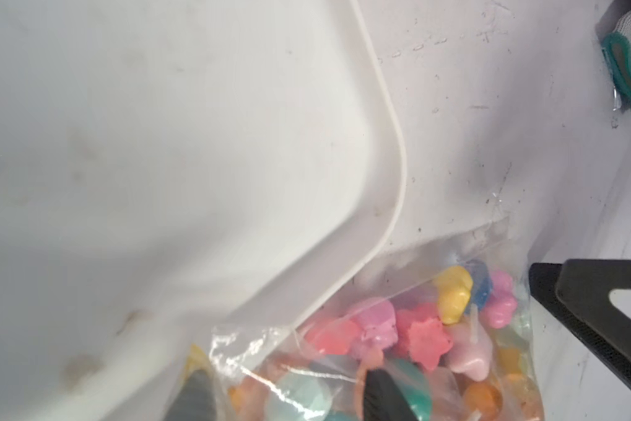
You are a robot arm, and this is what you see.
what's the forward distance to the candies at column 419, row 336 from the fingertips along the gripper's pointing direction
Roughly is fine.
5 cm
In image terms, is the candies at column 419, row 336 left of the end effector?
No
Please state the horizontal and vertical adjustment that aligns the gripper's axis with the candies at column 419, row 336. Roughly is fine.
5 cm to the right; 4 cm down
